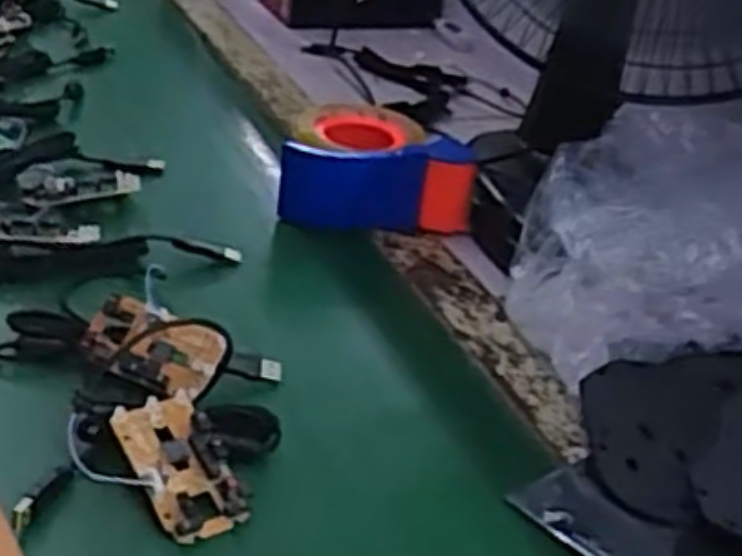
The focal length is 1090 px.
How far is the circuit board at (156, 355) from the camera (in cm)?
60.8
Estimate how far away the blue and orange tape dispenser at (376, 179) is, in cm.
84.3
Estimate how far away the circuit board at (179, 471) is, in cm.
53.9
